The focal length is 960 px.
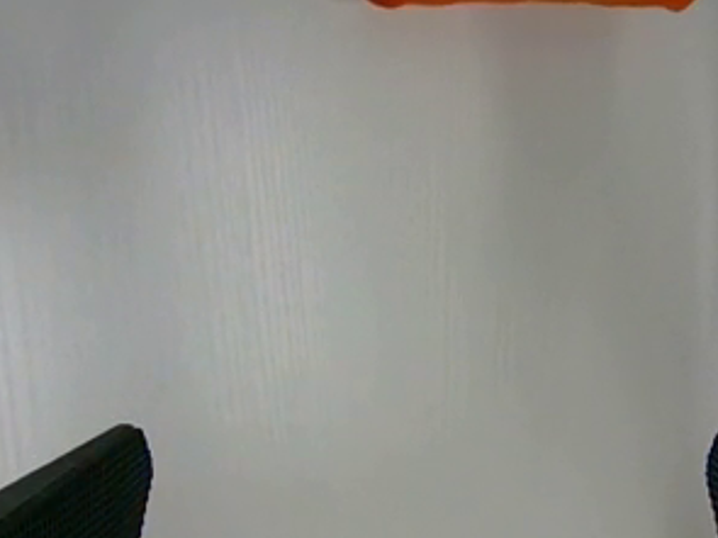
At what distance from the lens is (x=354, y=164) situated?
1.285ft

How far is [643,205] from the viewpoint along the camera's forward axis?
475 millimetres

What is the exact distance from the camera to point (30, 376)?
1.144ft

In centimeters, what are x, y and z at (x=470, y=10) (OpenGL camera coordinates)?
(4.7, 10.7, -40.3)

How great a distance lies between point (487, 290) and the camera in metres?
0.44

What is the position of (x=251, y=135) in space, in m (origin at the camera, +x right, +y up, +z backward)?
(-0.039, 0.050, -0.369)

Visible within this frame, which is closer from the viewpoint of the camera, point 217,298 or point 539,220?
point 217,298

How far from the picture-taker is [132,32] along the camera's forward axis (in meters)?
0.34

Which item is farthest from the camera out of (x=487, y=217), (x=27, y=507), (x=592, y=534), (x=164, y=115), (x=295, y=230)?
(x=592, y=534)

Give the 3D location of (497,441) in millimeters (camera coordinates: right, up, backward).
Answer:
(68, -85, -461)

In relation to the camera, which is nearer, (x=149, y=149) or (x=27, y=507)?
(x=27, y=507)

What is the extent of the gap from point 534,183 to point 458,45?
75mm

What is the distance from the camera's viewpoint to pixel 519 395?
0.46 metres

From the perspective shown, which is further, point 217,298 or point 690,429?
point 690,429

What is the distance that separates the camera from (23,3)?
0.32 metres

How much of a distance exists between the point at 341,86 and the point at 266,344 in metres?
0.11

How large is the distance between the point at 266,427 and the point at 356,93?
141 millimetres

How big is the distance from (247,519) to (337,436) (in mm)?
51

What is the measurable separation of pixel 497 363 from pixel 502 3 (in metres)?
0.16

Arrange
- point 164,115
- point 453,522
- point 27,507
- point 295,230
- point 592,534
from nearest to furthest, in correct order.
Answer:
1. point 27,507
2. point 164,115
3. point 295,230
4. point 453,522
5. point 592,534

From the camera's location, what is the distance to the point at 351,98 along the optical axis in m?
0.39

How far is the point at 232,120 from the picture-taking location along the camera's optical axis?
1.194ft

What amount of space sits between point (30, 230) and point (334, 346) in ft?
0.43
